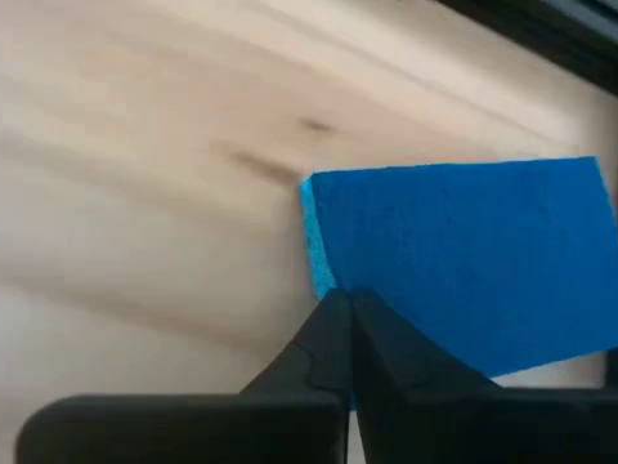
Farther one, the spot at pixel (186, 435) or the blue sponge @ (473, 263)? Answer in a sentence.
Given the spot at pixel (186, 435) and the blue sponge @ (473, 263), the farther one from the lens is the blue sponge @ (473, 263).
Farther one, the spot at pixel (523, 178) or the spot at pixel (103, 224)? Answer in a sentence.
Given the spot at pixel (523, 178) and the spot at pixel (103, 224), the farther one from the lens is the spot at pixel (523, 178).
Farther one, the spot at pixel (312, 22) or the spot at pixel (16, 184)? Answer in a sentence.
Given the spot at pixel (312, 22) and the spot at pixel (16, 184), the farther one from the lens is the spot at pixel (312, 22).
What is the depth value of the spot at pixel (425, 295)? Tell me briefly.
The spot at pixel (425, 295) sits 116 mm from the camera.
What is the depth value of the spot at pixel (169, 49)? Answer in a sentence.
From the lens, the spot at pixel (169, 49) is about 120 mm away.
